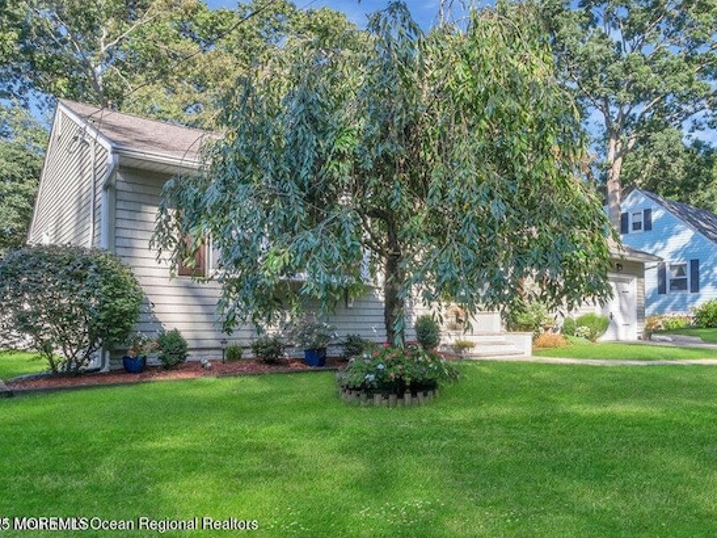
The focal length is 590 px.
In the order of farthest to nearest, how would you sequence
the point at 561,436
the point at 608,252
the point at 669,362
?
the point at 669,362, the point at 608,252, the point at 561,436

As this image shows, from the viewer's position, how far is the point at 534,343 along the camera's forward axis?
14.5 metres

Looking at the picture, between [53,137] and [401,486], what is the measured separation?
13638mm

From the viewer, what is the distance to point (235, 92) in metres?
6.99

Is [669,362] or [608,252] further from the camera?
[669,362]

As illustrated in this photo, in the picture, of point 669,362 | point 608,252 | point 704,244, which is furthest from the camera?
point 704,244

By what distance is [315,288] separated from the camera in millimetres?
5636

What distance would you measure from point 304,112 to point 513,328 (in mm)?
9752

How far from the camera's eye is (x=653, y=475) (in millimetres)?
3923

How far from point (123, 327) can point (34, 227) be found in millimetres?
10462

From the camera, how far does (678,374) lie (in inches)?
353

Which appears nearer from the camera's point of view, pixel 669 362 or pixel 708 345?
pixel 669 362

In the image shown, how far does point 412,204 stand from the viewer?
22.0ft

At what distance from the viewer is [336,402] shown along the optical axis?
679 cm

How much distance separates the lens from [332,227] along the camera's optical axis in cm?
612

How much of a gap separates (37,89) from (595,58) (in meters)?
24.3

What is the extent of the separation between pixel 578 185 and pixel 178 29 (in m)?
26.9

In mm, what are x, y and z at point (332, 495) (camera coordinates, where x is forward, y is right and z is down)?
(3645, -159, 1390)

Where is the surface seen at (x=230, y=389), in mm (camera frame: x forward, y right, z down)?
(7835, -1683, 1575)

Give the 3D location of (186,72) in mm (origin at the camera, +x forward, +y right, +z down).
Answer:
(26603, -7626, -8725)

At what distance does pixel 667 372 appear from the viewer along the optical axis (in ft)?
30.5

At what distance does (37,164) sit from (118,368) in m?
13.6

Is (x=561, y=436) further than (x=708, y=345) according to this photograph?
No
